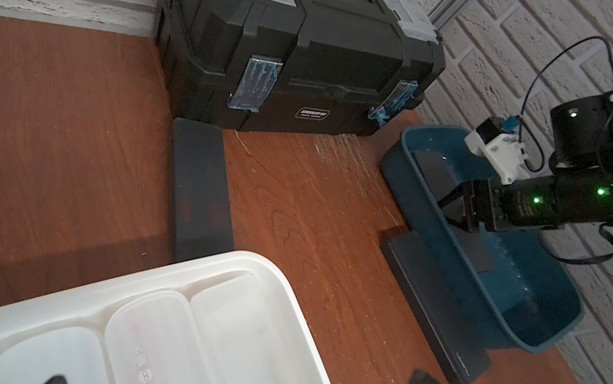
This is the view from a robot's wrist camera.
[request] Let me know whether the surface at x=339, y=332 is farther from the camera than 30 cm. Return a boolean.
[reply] True
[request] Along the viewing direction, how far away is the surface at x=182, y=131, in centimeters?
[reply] It's about 41.5 cm away.
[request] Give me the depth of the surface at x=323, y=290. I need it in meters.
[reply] It's 0.455 m away.
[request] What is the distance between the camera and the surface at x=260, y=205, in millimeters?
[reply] Roughly 461 mm.
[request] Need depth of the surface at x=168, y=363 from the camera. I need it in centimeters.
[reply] Somewhere near 26.6 cm.
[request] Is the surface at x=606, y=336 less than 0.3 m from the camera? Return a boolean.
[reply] False
